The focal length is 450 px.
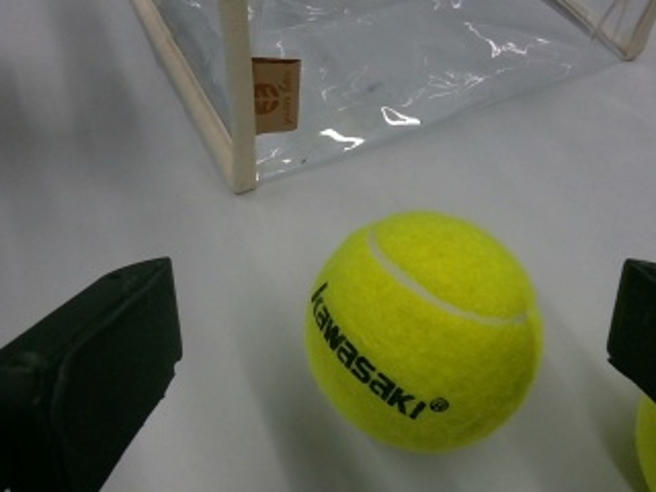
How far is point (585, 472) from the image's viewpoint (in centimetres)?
13.8

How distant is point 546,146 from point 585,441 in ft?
0.45

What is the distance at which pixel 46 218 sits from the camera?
0.627ft

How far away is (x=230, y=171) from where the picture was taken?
0.648 ft

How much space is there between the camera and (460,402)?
9.9cm

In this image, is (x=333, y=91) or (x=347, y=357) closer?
(x=347, y=357)

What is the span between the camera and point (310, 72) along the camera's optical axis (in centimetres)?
24.3

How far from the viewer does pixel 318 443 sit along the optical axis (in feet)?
0.47

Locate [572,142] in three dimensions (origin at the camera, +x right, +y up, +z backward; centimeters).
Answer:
(12.4, 5.2, -21.7)

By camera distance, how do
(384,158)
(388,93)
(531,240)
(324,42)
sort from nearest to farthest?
(531,240)
(384,158)
(388,93)
(324,42)

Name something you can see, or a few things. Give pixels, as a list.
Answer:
- clear plastic bag (384,70)

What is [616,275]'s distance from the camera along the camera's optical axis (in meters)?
0.18

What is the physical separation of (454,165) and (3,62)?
9.50 inches

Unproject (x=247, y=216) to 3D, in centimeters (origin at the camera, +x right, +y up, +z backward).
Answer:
(-3.4, 1.3, -19.2)

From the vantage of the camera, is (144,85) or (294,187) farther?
(144,85)

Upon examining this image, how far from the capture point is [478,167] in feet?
0.68

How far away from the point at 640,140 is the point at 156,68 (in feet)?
0.84

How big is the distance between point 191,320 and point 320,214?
0.07 metres
